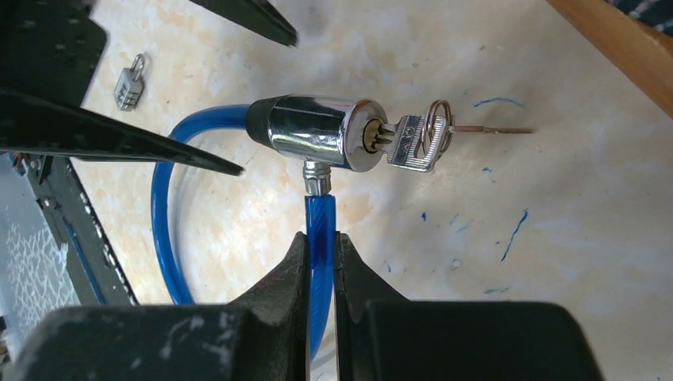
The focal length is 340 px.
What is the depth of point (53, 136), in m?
0.109
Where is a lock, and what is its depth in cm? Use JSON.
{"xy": [129, 87], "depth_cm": 28.0}
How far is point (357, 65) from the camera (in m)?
0.172
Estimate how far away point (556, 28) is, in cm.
12.4
